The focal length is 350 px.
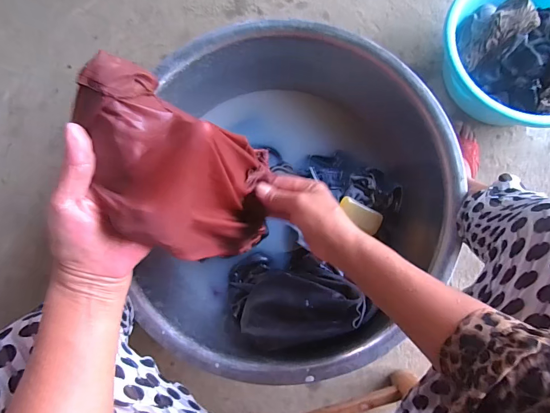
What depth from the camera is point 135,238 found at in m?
0.29

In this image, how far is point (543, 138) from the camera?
82.0 centimetres

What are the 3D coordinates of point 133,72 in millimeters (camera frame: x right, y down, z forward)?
(-107, -101, 260)

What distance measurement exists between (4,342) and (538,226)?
524mm

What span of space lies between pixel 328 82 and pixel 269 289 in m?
0.44

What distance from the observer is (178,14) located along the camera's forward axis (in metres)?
0.93

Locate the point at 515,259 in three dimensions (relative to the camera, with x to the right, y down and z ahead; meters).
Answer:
(0.243, 0.053, 0.351)

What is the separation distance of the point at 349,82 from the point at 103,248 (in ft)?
1.93

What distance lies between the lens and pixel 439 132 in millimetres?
626

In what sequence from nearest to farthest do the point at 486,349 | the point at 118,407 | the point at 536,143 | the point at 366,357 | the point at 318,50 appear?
1. the point at 486,349
2. the point at 118,407
3. the point at 366,357
4. the point at 318,50
5. the point at 536,143

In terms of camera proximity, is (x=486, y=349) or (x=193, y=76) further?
(x=193, y=76)

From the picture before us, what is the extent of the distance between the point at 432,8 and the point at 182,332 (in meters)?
0.97

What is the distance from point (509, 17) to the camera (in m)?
0.72

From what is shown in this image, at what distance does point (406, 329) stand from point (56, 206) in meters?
0.32

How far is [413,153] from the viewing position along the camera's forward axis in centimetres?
67.9

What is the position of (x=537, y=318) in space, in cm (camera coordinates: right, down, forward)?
(24.1, 10.3, 31.7)

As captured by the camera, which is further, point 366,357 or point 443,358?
point 366,357

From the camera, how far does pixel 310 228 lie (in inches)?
14.61

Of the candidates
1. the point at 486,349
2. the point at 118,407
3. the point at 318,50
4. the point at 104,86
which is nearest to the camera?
the point at 104,86

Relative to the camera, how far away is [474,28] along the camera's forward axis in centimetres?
79.7

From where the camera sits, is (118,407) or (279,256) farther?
(279,256)

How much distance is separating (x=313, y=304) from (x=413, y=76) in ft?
1.49

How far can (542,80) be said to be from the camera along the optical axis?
718 millimetres
